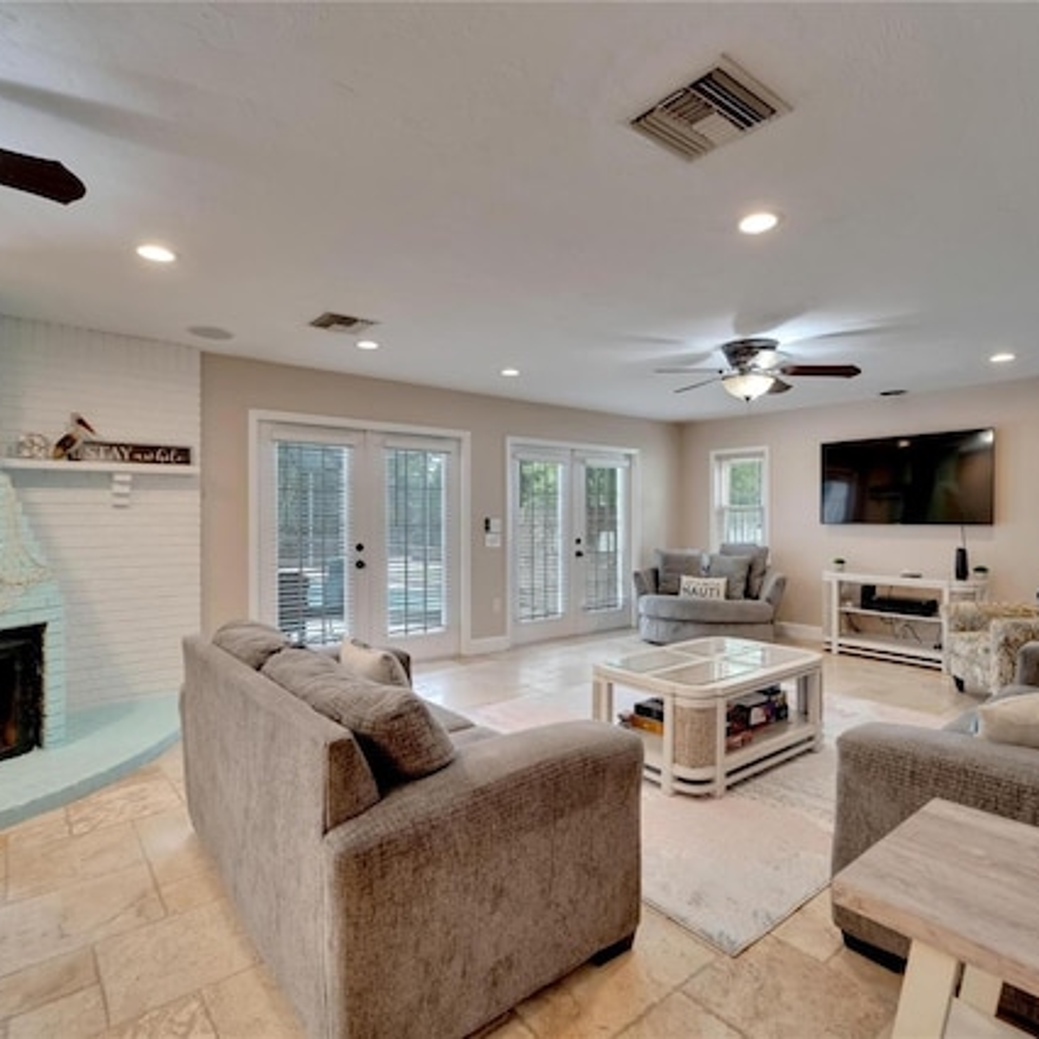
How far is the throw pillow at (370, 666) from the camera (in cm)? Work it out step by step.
Edges: (338, 653), (408, 672)
Real size: about 26.3 cm
Size in pixels = sqrt((408 - 338)^2 + (672 - 653)^2) = 73 px
Focal length: about 640 px
Distance = focal length * real size / size in pixels = 640 * 26.3 / 73 = 230.6 cm
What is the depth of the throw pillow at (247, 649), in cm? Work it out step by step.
Edges: (211, 639), (291, 644)
Real size: about 27.9 cm
Size in pixels = sqrt((291 - 211)^2 + (644 - 639)^2) = 80 px
Distance = focal length * real size / size in pixels = 640 * 27.9 / 80 = 223.2 cm
